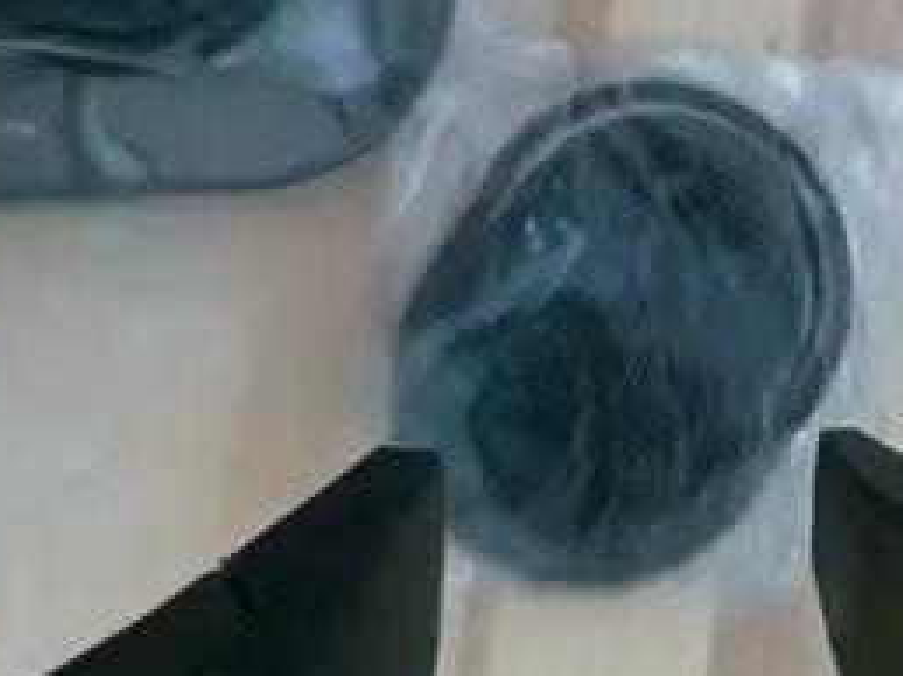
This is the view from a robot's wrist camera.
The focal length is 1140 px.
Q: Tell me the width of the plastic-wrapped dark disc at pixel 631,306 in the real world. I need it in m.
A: 0.078 m.
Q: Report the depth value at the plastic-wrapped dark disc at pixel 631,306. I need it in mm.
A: 212 mm.
